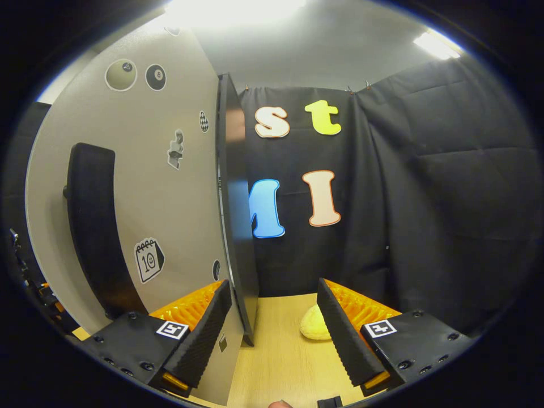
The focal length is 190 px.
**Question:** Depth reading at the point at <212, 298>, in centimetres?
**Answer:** ~11.1 cm

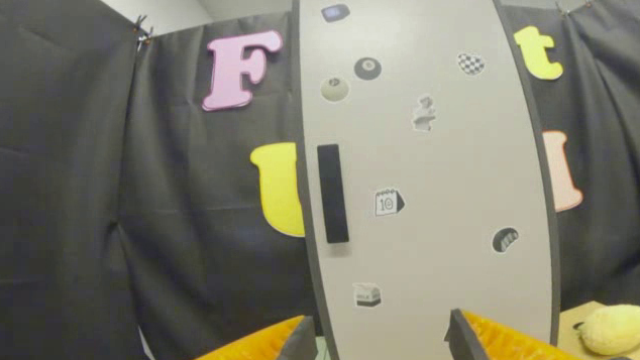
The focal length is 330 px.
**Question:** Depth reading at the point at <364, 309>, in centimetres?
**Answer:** ~48.8 cm

